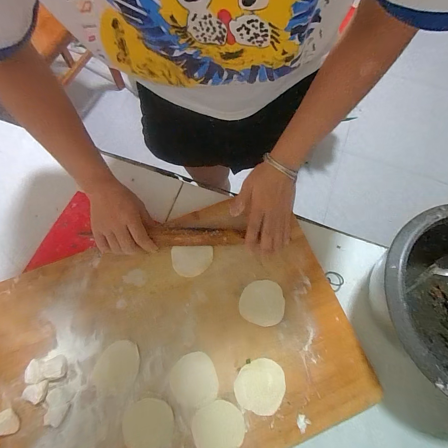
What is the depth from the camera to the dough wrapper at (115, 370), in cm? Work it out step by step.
Edge pixels: (115, 341), (115, 394)
Real size across the view ≈ 7.8 cm
Apparent size = 394 - 341 = 53 px
Focal length ≈ 260 px
Distance = focal length · real size / apparent size = 260 · 7.8 / 53 = 38.3 cm
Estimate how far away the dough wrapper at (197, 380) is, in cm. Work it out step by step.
Edge pixels: (194, 351), (194, 409)
Real size across the view ≈ 8.3 cm
Apparent size = 409 - 351 = 58 px
Distance = focal length · real size / apparent size = 260 · 8.3 / 58 = 37.2 cm
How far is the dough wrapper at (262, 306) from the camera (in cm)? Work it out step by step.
Edge pixels: (262, 279), (262, 327)
Real size across the view ≈ 7.4 cm
Apparent size = 327 - 279 = 48 px
Distance = focal length · real size / apparent size = 260 · 7.4 / 48 = 40.1 cm
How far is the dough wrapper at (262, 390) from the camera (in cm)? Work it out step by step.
Edge pixels: (261, 357), (261, 416)
Real size across the view ≈ 8.3 cm
Apparent size = 416 - 357 = 59 px
Distance = focal length · real size / apparent size = 260 · 8.3 / 59 = 36.6 cm
